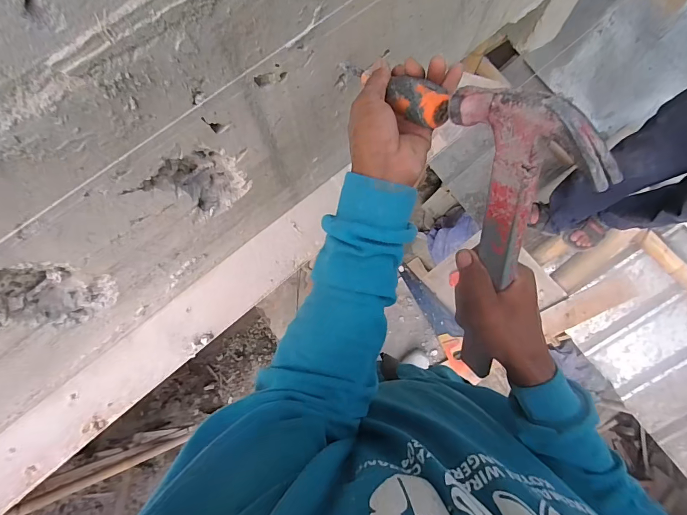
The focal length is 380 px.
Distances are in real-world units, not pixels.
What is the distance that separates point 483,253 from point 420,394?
0.180m

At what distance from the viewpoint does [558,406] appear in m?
0.321

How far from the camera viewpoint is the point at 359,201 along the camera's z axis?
0.318 m

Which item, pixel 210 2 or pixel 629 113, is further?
pixel 629 113

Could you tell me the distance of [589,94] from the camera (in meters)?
1.486

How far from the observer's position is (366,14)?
0.375m

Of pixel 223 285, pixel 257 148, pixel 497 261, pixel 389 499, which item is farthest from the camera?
pixel 223 285

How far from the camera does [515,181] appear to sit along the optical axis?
0.883 feet

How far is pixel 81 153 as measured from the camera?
30.2 cm

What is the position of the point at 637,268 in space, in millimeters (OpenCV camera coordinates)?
(1232, 46, 1511)

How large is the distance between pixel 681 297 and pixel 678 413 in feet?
1.684

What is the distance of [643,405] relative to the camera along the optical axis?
63.17 inches

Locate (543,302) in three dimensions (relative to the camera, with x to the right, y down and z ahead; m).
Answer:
(0.718, 0.159, 1.314)

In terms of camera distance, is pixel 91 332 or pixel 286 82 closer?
pixel 286 82

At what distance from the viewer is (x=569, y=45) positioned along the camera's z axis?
4.741ft

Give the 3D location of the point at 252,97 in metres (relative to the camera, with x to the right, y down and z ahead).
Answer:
(-0.088, -0.156, 0.374)

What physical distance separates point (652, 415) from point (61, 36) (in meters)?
2.205

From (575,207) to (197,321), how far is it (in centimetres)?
116.3

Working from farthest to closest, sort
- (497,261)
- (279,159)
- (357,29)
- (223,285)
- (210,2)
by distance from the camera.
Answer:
(223,285), (279,159), (357,29), (497,261), (210,2)

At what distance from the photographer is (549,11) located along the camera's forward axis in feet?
2.605

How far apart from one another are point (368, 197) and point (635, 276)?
171.4 cm

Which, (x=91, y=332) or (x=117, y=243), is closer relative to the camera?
(x=117, y=243)

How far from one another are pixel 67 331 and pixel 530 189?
53.6 centimetres
